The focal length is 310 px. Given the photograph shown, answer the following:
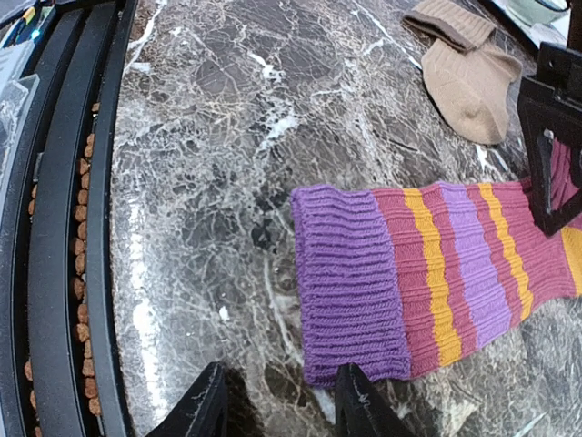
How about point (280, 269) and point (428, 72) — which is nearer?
point (280, 269)

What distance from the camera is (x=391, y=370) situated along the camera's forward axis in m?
0.097

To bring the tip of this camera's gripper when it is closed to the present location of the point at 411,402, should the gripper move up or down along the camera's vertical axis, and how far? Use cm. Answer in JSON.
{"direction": "down", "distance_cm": 1.9}

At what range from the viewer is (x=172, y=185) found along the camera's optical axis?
0.125 metres

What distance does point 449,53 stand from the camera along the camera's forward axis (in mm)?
202

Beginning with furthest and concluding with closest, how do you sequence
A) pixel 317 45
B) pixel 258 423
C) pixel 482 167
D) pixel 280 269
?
1. pixel 317 45
2. pixel 482 167
3. pixel 280 269
4. pixel 258 423

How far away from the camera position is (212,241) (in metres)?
0.118

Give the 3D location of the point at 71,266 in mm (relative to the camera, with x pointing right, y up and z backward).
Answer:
(-87, -19, -107)

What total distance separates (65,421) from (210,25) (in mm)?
231

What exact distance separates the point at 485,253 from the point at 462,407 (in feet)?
0.229

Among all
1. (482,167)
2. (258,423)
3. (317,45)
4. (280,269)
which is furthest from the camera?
(317,45)

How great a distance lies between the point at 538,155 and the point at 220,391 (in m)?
0.174

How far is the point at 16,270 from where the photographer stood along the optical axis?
0.100 m

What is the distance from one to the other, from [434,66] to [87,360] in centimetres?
24.9

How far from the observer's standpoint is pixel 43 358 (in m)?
0.087

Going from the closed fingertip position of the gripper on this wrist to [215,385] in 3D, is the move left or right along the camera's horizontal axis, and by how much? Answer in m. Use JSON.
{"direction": "left", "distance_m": 0.019}

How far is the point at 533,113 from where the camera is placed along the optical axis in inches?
4.25

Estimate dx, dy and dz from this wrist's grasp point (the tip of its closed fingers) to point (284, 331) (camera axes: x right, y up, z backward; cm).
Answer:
(0.0, 1.2, -1.3)

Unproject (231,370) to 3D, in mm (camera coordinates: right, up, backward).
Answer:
(-18, -52, -99)

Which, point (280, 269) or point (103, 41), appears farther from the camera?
point (103, 41)

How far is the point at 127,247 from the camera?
0.366ft

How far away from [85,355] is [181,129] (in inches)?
4.23

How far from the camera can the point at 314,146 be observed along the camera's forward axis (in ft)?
0.472

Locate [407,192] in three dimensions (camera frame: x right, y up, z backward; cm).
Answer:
(5.6, 1.2, -13.2)

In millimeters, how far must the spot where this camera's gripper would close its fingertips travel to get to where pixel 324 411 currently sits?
22

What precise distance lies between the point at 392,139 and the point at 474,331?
4.02 inches
